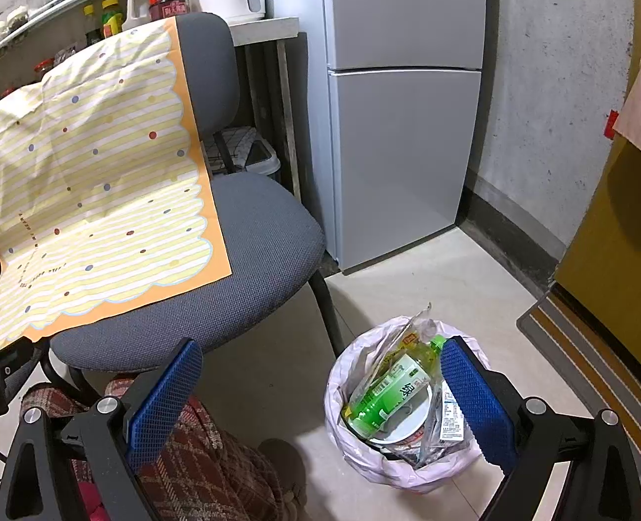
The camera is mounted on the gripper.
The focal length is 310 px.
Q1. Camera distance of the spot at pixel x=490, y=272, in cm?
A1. Roughly 93.8 centimetres.

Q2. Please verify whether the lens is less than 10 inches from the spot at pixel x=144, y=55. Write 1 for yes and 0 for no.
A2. 0

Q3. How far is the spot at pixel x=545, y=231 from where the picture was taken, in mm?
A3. Roughly 795 millimetres.

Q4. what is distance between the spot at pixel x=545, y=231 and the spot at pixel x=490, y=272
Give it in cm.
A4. Roughly 24.5 centimetres.

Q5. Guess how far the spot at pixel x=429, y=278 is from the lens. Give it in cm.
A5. Roughly 93.9 centimetres.

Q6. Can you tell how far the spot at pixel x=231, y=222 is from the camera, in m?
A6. Roughly 0.431 metres.

